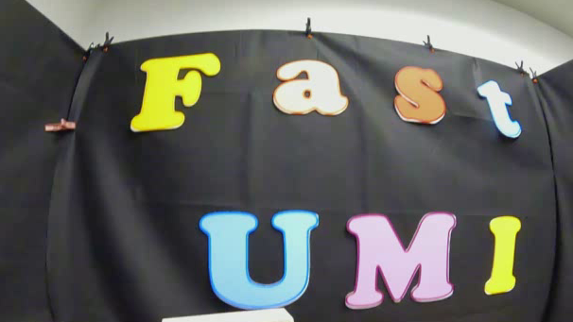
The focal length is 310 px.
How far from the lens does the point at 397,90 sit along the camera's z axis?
971mm

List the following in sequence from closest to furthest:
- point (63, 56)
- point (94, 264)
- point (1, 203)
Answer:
point (1, 203) < point (94, 264) < point (63, 56)

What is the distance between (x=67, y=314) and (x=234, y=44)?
1165 millimetres

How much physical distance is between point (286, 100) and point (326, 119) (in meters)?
0.14

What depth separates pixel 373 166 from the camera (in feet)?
2.88

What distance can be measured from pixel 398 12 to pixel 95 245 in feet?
5.09

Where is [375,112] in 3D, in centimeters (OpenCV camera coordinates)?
(28.6, -18.1, 93.5)

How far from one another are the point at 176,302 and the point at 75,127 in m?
0.75

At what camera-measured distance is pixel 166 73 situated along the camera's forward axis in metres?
0.95

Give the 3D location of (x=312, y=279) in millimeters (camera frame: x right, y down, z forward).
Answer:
(77, 365, 762)

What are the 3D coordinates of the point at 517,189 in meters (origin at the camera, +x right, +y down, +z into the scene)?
(0.858, 0.073, 0.875)

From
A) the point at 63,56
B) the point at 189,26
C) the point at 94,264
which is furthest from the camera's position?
the point at 189,26

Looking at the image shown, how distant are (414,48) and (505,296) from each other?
3.540 feet

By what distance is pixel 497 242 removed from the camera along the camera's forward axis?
0.81 m

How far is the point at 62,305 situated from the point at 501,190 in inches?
59.24

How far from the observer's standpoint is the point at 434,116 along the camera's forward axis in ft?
3.11

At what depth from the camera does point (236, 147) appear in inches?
34.71

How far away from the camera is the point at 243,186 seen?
0.84 metres

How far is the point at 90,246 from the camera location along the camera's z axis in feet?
2.42

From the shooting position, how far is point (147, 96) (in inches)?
36.19

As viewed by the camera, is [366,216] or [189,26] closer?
[366,216]

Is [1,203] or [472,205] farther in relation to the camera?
[472,205]

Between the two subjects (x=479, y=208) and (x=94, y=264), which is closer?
(x=94, y=264)
